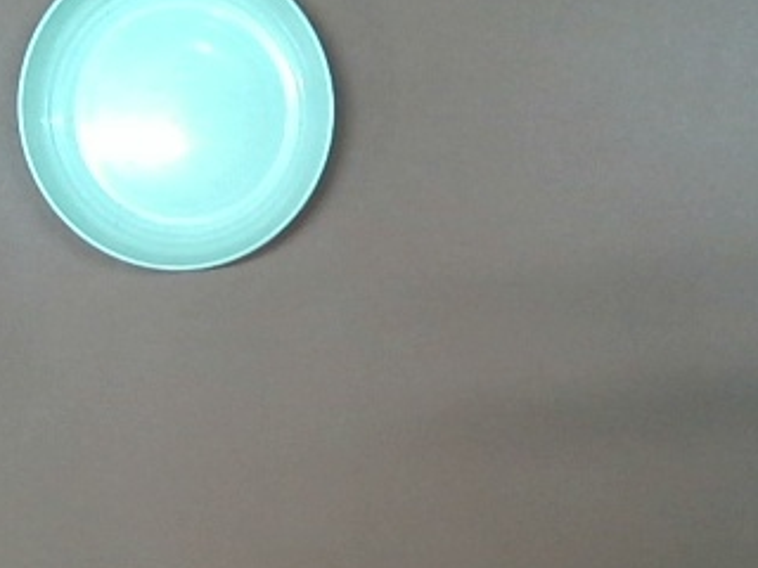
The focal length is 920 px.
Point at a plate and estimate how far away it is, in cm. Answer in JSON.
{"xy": [176, 107], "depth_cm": 59.2}
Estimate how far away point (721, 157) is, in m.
0.598
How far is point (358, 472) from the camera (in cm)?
63.9
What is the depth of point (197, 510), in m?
0.646
